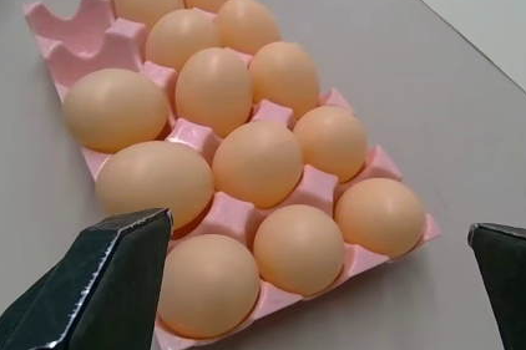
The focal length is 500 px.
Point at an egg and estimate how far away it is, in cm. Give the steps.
Position in the image: (382, 217)
Edge pixels: (339, 198), (422, 231)
Span in pixels = √((422 − 339)² + (231 − 198)²) = 89 px
Physical span ≈ 4.1 cm
Depth = focal length × physical span / span in pixels = 500 × 4.1 / 89 = 23.0 cm
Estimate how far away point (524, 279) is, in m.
0.083
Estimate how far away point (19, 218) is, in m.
0.232
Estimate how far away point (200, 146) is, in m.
0.233
